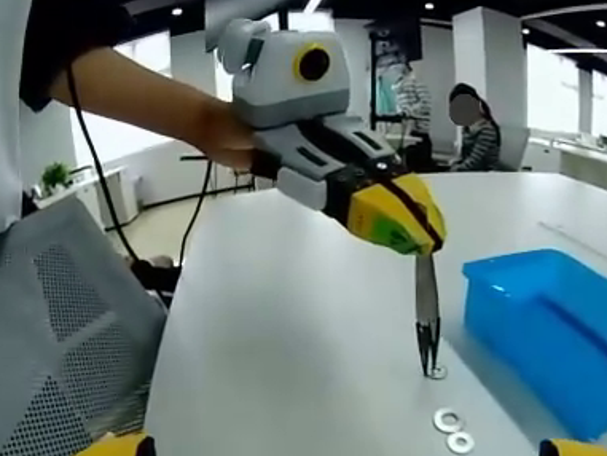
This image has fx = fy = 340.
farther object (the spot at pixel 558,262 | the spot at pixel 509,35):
spot at pixel 509,35
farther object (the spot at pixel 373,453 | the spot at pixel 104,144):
spot at pixel 104,144
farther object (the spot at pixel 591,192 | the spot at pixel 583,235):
spot at pixel 591,192
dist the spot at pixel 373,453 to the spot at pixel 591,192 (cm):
103.4
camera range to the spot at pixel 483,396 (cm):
17.5
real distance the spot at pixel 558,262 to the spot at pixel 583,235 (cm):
27.5
